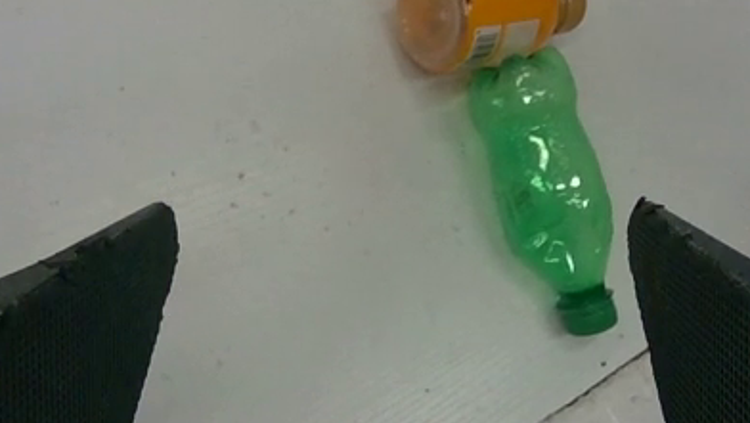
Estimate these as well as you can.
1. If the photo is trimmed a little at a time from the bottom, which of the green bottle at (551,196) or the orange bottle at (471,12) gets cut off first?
the green bottle
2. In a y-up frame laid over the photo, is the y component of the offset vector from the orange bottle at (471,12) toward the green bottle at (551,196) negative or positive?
negative
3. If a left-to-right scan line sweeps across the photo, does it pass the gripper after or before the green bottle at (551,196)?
before
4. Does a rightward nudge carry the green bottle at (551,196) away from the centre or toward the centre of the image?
away from the centre
